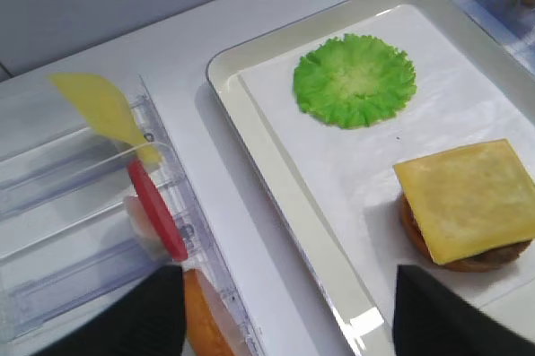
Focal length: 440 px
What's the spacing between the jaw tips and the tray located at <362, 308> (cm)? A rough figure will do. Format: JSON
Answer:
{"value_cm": 21}
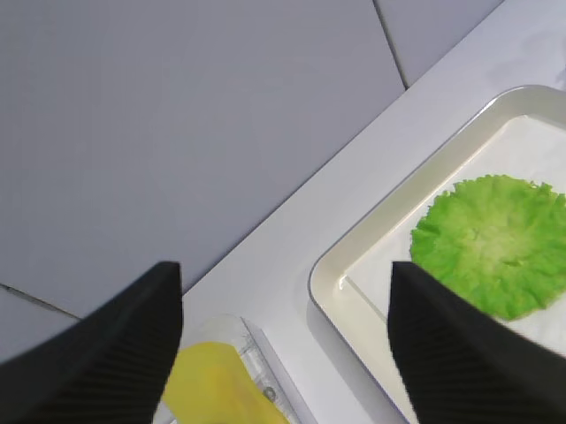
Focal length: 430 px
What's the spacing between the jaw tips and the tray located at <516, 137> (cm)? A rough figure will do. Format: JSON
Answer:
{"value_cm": 31}
